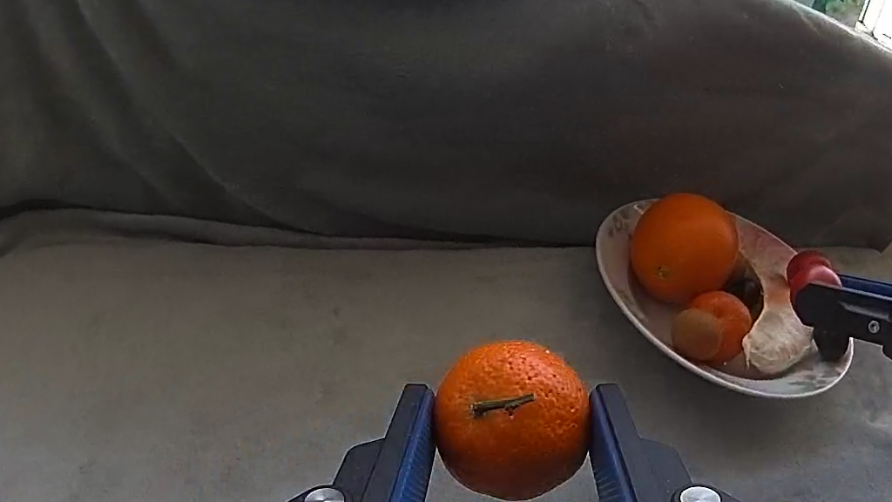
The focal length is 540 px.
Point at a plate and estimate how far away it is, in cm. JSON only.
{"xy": [724, 376], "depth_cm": 26.1}
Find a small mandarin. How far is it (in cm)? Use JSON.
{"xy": [512, 419], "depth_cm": 10.4}
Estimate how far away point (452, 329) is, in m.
0.278
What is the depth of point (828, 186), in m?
0.388
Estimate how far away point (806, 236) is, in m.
0.425
